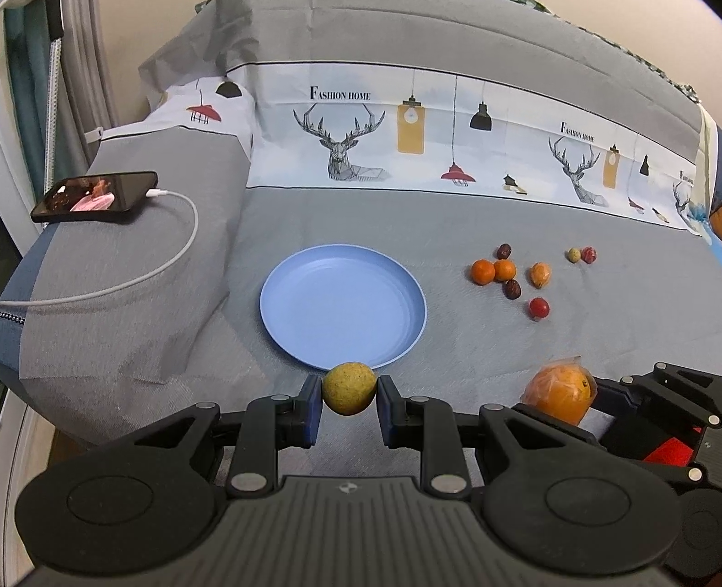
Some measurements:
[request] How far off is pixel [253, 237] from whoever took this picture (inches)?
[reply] 19.3in
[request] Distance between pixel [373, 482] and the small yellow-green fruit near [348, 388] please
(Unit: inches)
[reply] 2.9in
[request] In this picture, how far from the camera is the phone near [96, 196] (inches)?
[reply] 10.4in
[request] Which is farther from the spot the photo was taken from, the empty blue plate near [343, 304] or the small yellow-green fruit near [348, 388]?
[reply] the empty blue plate
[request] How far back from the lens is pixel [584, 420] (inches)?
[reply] 13.1in
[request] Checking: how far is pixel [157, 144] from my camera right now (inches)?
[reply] 14.7in
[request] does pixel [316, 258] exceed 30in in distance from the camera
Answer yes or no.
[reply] no
